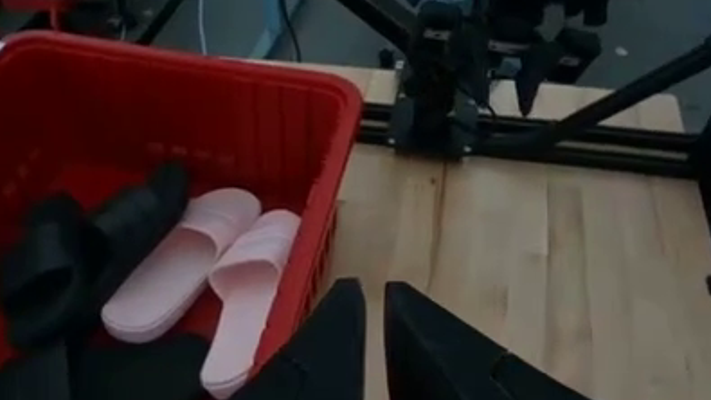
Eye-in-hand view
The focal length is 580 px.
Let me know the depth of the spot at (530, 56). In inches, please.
The depth is 23.9 inches.
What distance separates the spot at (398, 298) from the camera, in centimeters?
About 10.0 centimeters.
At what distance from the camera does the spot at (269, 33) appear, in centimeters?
I'd say 261.2 centimeters.
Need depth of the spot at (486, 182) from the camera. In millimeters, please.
The depth is 831 millimeters.
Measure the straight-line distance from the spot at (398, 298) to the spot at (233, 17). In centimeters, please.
I'd say 285.8 centimeters.
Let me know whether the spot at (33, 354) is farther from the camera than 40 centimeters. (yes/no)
Yes.
